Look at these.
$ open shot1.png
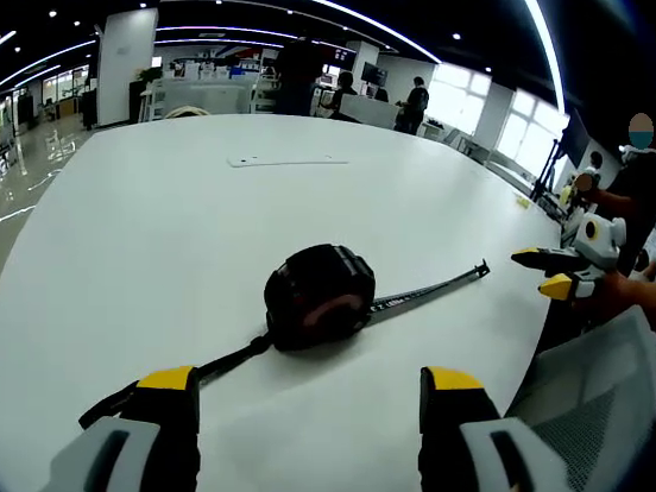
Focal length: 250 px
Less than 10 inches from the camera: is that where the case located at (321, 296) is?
Yes
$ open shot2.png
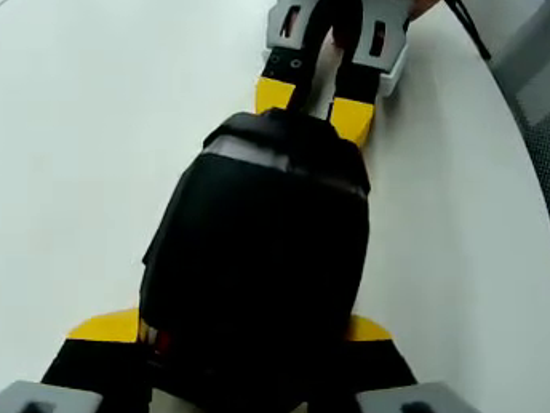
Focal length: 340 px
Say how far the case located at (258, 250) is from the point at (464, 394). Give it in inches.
5.4
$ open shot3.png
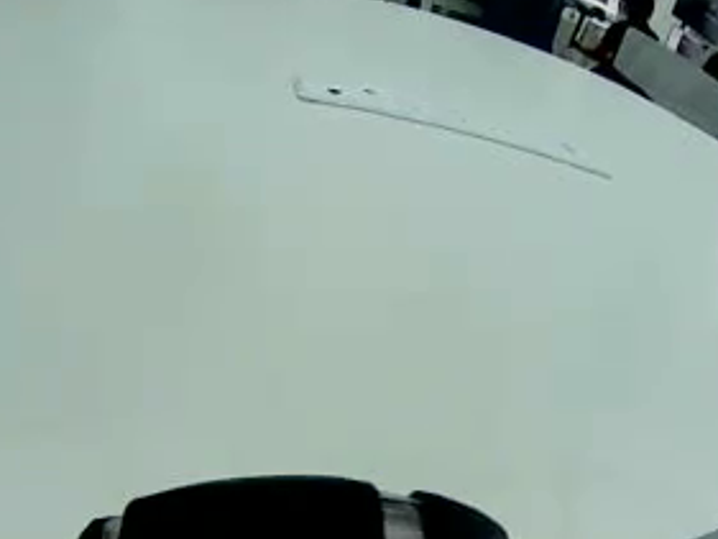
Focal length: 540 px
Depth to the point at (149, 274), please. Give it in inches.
8.1
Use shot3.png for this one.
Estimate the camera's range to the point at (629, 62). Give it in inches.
59.5
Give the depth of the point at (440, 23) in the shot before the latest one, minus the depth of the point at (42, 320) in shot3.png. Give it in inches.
5.8
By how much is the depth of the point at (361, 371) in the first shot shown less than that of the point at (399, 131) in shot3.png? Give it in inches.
7.7
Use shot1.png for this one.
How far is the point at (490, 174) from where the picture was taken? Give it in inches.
53.4
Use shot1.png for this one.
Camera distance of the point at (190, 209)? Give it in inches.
12.5
